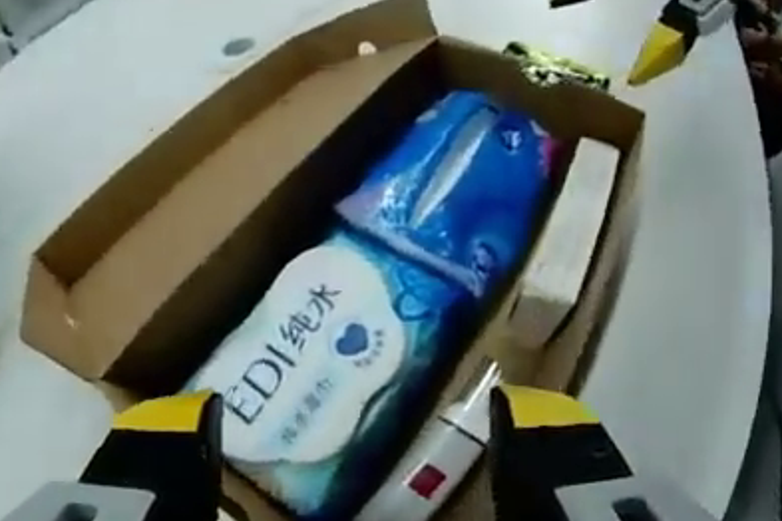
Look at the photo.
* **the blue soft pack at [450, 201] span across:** 9.6 cm
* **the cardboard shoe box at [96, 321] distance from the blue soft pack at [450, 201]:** 20.5 cm
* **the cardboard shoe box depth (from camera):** 19.5 cm
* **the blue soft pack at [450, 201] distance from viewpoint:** 22.3 cm
